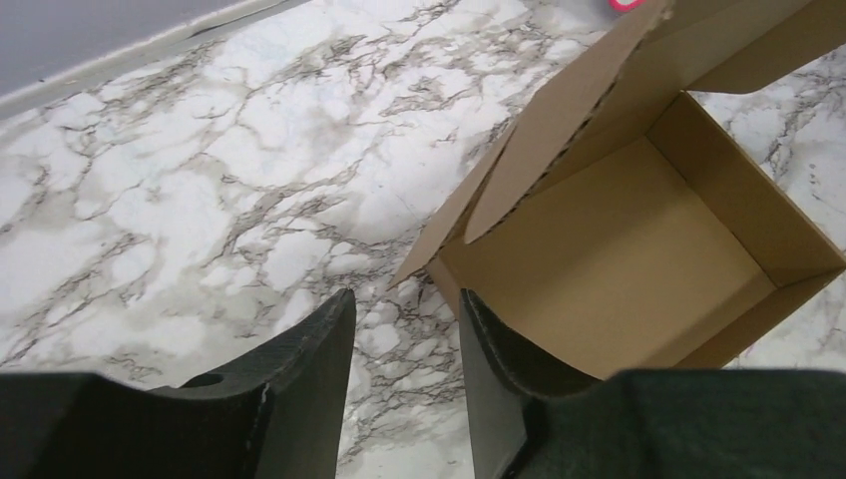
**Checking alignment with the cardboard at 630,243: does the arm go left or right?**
right

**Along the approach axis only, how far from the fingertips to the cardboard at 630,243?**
6.2 in

